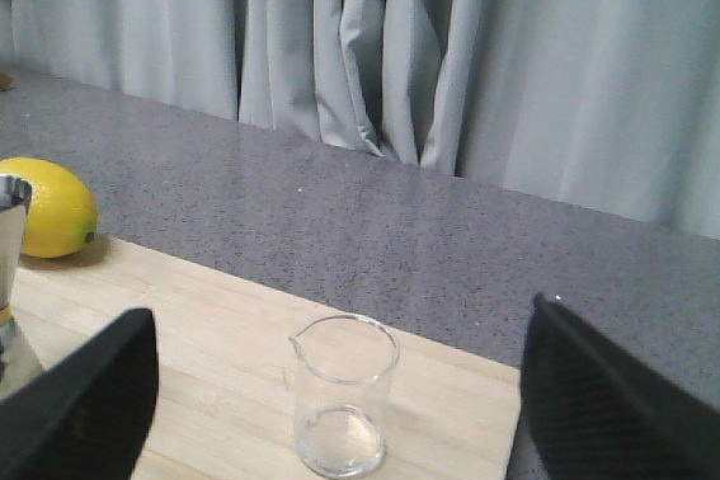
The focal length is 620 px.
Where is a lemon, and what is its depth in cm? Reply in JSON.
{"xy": [61, 221], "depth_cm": 40.8}
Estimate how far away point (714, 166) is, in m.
0.596
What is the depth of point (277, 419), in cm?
32.1
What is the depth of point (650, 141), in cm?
59.9
